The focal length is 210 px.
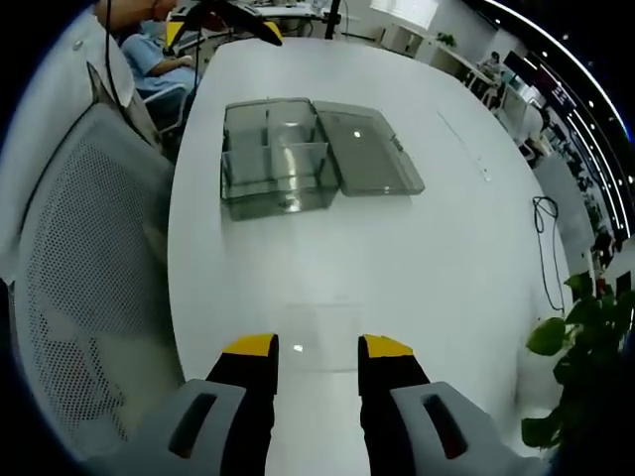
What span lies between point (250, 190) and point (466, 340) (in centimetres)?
33.9

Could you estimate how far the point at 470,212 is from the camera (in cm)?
28.8

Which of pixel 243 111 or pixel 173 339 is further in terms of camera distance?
pixel 243 111

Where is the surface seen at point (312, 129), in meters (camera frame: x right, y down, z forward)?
(-0.008, -0.145, 0.241)

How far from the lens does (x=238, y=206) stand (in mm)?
184

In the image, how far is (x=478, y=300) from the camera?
231 mm

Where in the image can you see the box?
(272,164)

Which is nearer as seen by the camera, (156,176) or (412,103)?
(156,176)

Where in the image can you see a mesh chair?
[89,248]

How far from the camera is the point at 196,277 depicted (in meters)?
0.19

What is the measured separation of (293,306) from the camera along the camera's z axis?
0.20 m

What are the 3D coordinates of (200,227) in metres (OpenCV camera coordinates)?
(-0.129, -0.017, 0.206)

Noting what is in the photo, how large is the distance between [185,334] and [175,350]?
0.04 meters

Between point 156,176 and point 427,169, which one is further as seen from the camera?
point 427,169

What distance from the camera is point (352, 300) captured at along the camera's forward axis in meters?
0.21

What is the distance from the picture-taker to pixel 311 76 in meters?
0.36

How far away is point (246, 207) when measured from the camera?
189 millimetres

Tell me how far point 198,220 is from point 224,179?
5.9 cm

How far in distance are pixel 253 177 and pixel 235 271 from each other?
0.11 metres
